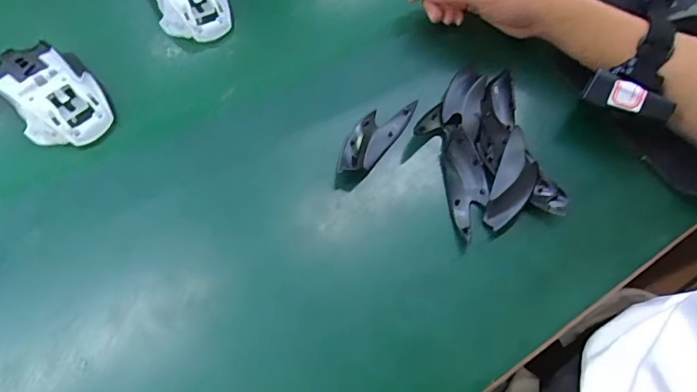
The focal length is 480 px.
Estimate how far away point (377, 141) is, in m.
0.398
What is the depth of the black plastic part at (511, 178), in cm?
39.9
